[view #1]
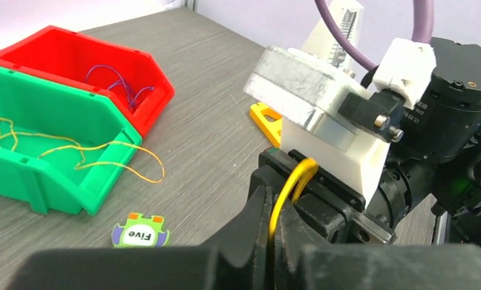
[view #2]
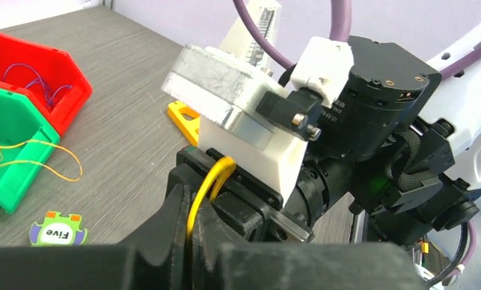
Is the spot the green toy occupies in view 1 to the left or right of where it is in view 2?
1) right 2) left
1)
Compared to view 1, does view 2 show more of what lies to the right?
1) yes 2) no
1)
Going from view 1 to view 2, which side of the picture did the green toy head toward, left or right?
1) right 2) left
2)
